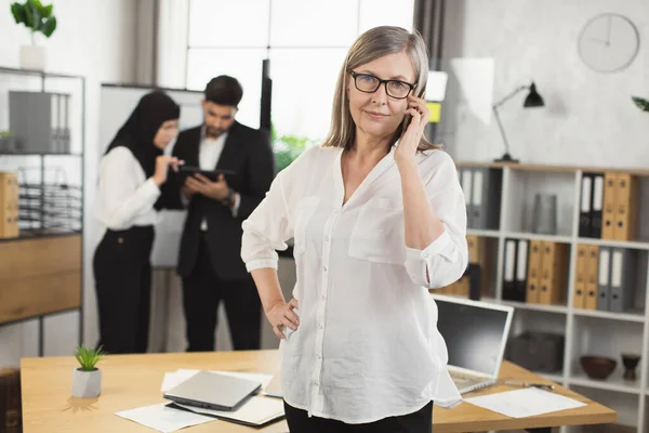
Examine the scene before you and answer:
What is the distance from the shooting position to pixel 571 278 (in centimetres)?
438

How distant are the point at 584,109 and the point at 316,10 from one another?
6.01 ft

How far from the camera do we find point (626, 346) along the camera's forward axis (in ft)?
15.1

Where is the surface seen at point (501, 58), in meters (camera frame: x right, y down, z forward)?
(1.03, -0.92, 4.82)

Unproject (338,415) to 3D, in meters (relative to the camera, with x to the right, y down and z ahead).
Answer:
(0.03, 0.41, 1.71)

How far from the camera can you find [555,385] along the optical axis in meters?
2.71

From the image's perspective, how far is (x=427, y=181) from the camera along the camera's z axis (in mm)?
1694

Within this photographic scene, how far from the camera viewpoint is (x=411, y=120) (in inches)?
68.2

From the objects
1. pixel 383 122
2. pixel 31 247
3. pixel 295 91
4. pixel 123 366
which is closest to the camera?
pixel 383 122

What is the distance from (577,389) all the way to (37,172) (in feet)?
10.9

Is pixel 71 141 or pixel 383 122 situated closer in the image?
pixel 383 122

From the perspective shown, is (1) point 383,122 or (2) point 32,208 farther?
(2) point 32,208

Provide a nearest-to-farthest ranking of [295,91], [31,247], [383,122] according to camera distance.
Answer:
[383,122] → [31,247] → [295,91]

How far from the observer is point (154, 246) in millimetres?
4680

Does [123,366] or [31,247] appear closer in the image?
[123,366]

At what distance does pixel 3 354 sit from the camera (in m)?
4.79

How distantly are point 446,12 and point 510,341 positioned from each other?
76.6 inches

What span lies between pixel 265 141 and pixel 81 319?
149cm

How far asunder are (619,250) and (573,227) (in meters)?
0.25

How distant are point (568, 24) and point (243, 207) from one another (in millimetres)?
2101

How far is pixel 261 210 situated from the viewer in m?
2.01

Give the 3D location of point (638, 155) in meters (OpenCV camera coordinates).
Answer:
(1.73, -0.34, 4.54)

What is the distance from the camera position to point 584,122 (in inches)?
183
